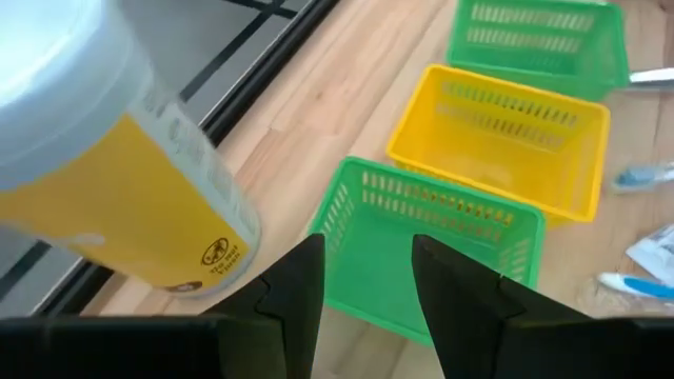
- up-down alignment to the blue-and-white toothbrush at (637, 285), tool frame: Down: 9.8 centimeters
- gripper lateral delta to the blue-and-white toothbrush at (637, 285): Right: 21.5 centimeters
- forward gripper travel left to the green bin at (387, 204): 17.7 centimeters
- the blue-and-white toothbrush at (637, 285) forward separation from the fingertips along the tool axis: 12.1 centimeters
